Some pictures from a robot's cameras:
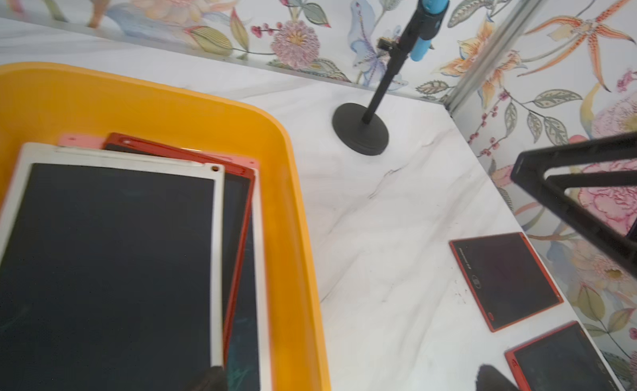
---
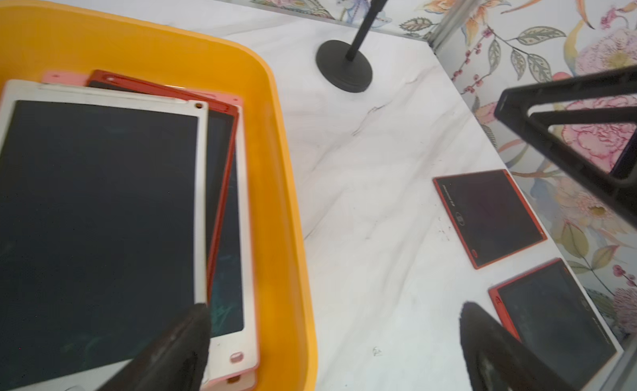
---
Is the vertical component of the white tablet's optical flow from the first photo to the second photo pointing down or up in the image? up
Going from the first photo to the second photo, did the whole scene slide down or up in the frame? up
